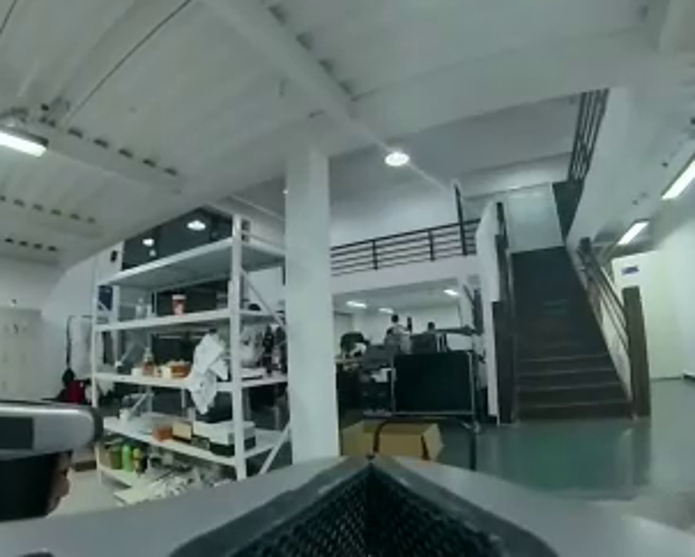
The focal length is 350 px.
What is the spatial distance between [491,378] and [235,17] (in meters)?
3.677

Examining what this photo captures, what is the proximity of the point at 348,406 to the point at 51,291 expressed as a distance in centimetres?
522.2

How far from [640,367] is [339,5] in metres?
3.840

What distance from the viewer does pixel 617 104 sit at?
85.96 inches

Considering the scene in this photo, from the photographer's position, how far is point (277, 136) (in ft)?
8.698

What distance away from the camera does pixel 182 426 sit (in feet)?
6.816

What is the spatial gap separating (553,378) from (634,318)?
47.58 inches

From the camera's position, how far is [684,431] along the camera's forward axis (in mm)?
1919

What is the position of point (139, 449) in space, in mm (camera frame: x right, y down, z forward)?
(-1799, 1444, 2569)

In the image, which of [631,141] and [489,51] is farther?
[631,141]

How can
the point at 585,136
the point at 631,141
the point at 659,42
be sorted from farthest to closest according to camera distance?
the point at 585,136 > the point at 631,141 > the point at 659,42

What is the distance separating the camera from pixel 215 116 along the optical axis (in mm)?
2421

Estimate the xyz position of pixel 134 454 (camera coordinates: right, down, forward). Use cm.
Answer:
(-182.1, 146.7, 252.1)

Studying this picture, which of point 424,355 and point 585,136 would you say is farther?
point 585,136

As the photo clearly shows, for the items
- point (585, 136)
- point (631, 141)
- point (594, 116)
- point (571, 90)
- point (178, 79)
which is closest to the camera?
point (571, 90)

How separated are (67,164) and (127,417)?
94.08 inches

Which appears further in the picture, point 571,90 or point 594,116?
point 594,116

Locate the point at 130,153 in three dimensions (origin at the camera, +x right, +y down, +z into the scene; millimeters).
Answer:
(-1920, -1105, 2736)

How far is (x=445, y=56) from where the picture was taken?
190.7cm

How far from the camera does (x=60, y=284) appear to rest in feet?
16.631

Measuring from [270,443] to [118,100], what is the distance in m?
2.560

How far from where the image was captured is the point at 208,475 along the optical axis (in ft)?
7.801

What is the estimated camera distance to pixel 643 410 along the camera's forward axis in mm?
2550
